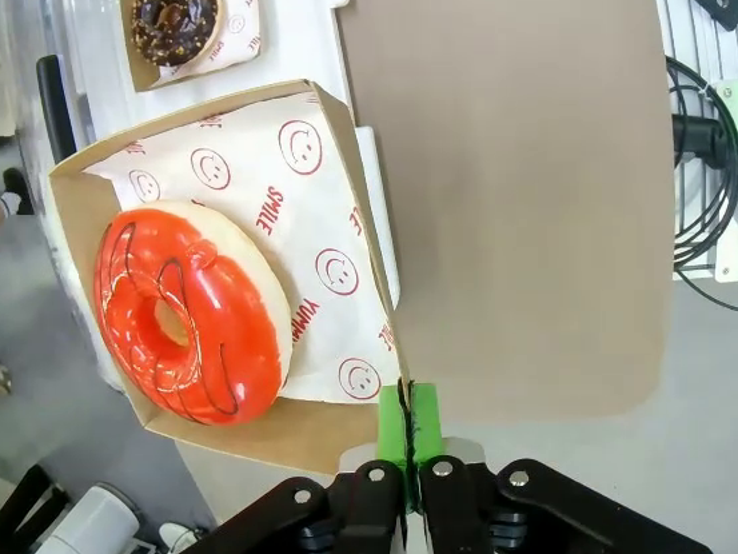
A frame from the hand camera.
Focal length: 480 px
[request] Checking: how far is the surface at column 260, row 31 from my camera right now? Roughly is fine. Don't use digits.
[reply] Thirty-seven centimetres
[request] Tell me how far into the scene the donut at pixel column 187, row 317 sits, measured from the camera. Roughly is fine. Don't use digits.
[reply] Sixteen centimetres
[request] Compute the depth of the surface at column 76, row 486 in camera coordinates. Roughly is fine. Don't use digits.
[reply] Two hundred seventy-five centimetres
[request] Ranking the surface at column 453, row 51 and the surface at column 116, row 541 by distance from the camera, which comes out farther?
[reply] The surface at column 116, row 541
